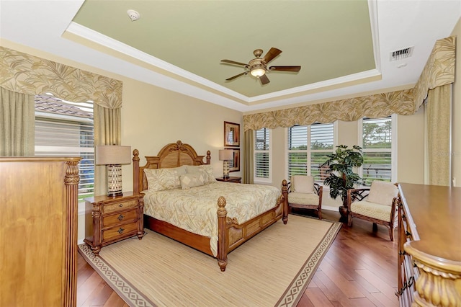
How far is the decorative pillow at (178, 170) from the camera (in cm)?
429.3
